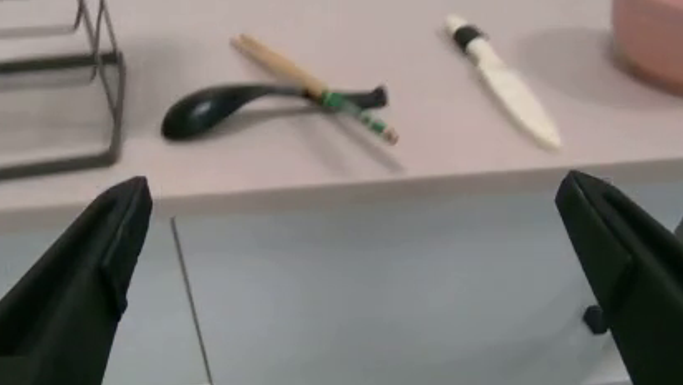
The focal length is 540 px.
- Looking at this photo, is the surface at x=14, y=180 or the surface at x=274, y=108 farther from where the picture was taken?
- The surface at x=274, y=108
- Work out whether the surface at x=257, y=307 or the surface at x=372, y=48 is the more distant one.
- The surface at x=372, y=48
- Along the viewing direction, how far away is the surface at x=62, y=141?
- 14.4 in
- Please report the distance between the lens and the surface at x=433, y=90.
- 17.2 in
- Q: distance between the surface at x=372, y=48 and the surface at x=62, y=141?
- 10.6 in
